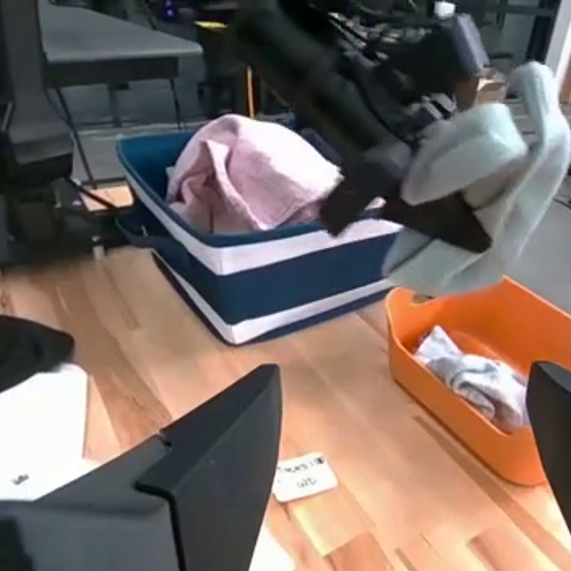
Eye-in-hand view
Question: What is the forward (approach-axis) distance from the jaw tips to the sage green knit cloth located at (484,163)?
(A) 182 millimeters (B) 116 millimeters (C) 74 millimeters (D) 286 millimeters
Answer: (A)

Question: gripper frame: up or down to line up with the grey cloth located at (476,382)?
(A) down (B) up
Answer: (A)

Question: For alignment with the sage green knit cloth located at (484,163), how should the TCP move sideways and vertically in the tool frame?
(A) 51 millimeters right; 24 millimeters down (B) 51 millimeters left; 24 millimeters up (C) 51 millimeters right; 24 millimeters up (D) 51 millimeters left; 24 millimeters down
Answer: (C)

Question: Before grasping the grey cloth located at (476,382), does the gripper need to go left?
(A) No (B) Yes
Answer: (A)

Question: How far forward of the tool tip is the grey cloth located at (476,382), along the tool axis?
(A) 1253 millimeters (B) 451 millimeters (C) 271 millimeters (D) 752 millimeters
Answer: (C)

